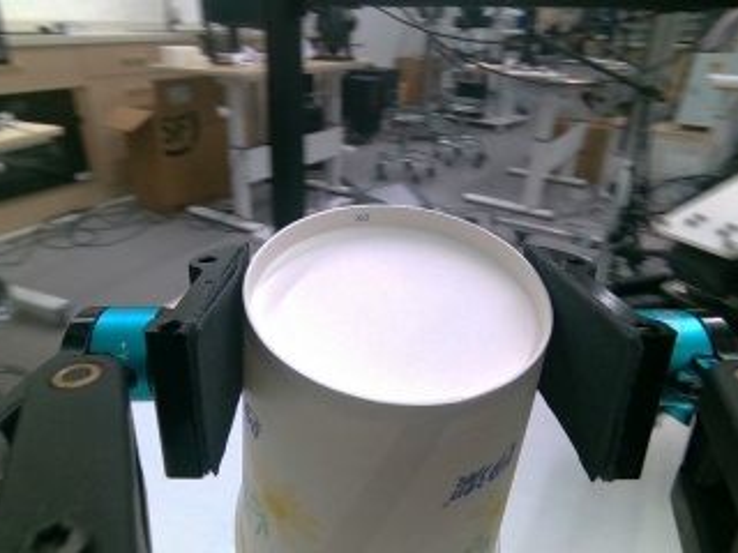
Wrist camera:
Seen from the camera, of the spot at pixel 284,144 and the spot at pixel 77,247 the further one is the spot at pixel 77,247.
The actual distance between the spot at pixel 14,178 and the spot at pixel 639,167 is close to 2.62 metres.
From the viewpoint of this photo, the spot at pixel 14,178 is 2.26 metres away.
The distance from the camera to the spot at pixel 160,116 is 2.32 metres.
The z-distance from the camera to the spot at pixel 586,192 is 3.08 metres.
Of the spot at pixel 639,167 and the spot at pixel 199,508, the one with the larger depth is the spot at pixel 639,167.
